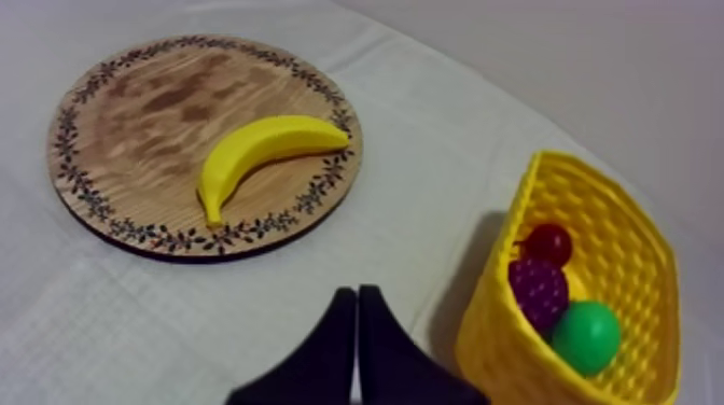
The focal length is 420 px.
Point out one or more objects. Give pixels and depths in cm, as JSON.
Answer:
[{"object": "banana", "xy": [265, 151], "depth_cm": 33.9}, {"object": "wooden board", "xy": [135, 117], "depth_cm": 34.5}, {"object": "cloth", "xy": [431, 162], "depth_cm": 44.2}, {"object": "yellow basket", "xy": [498, 330], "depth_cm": 22.9}]

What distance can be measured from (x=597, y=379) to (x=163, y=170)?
41.4 cm

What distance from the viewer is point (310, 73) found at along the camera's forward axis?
45.5 centimetres

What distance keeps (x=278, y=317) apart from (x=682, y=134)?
62.9cm

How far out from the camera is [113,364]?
0.215 meters

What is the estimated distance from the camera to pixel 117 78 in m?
0.365

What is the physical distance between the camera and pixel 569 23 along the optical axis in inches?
20.66

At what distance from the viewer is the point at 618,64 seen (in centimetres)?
51.9

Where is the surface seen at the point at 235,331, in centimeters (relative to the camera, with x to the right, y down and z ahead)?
(-9.4, 8.6, 26.3)

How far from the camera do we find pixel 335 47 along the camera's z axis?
1.752 feet

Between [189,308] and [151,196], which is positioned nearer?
[189,308]

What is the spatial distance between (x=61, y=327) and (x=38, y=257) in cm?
6.1

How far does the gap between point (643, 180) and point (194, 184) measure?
25.59 inches

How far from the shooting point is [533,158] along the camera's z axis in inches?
12.65

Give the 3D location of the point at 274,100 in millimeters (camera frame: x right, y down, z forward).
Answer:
(-104, -108, 419)

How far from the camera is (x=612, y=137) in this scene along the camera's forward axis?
581mm

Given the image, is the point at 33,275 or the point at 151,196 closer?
the point at 33,275

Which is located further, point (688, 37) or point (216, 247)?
point (688, 37)
